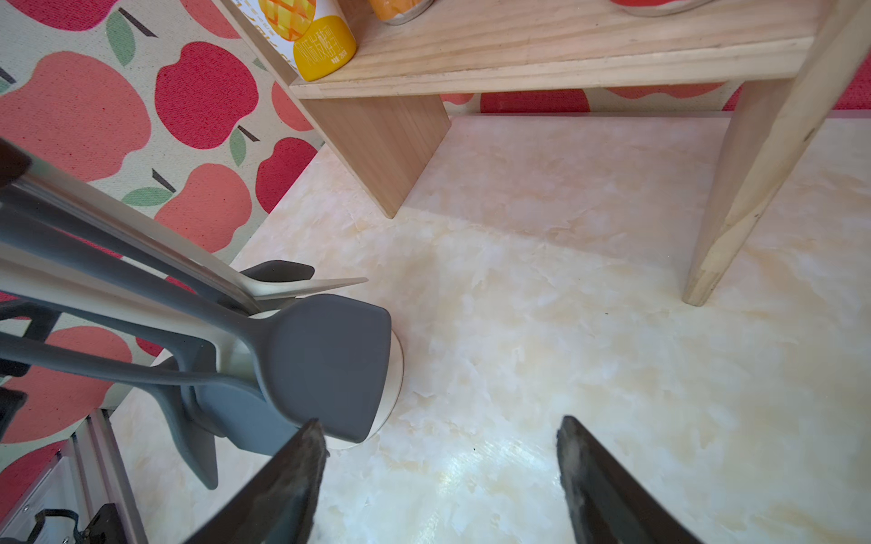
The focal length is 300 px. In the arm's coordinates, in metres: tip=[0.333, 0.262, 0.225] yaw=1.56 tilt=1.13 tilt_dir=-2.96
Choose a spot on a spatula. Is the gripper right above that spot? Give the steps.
Spatula: pixel (330, 367)
Going straight down, the gripper lands at: (533, 476)
Gap right in the picture ≈ -0.115 m
Gap up in the picture ≈ 0.055 m
Picture right, in the arm's axes = (cos(yaw), sin(yaw)) = (cos(1.56), sin(1.56)) = (0.011, 1.000)
Picture up, in the arm's axes = (-sin(yaw), cos(yaw)) = (-1.000, 0.011)
Move = gap right * picture right + gap up * picture up = -0.115 * (0.011, 1.000) + 0.055 * (-1.000, 0.011) = (-0.056, -0.114) m
Goal = tip + move = (0.333, 0.262) + (-0.056, -0.114) = (0.277, 0.148) m
Length of the move = sqrt((-0.056)^2 + (-0.114)^2) = 0.127 m
Lined up (within 0.02 m)? 0.127 >= 0.02, so no
